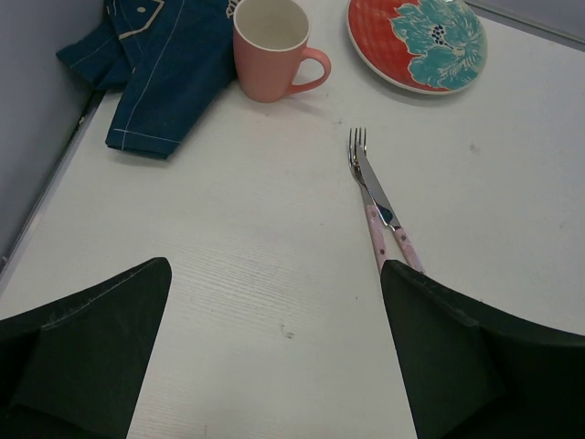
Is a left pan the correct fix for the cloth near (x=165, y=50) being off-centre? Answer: Yes
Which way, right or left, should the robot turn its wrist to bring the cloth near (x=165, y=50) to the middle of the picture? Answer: Left
